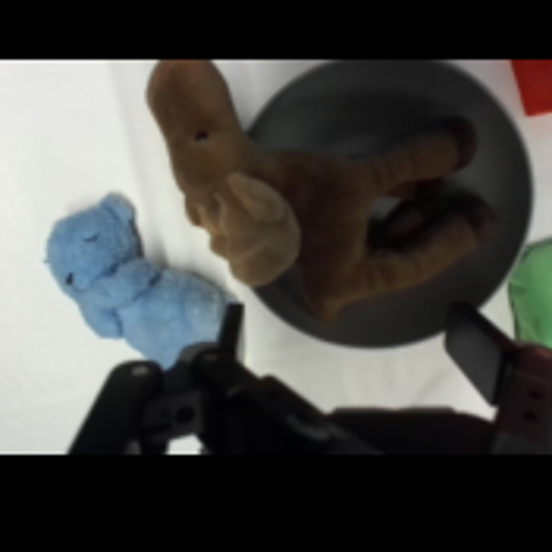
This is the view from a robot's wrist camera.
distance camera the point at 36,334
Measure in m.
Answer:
0.352 m
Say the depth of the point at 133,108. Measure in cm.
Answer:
27.8 cm
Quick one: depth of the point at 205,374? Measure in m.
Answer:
0.101 m
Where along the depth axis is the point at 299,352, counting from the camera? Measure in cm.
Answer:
31.9 cm
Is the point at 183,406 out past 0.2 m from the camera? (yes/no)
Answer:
no
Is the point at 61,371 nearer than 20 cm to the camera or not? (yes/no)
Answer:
no
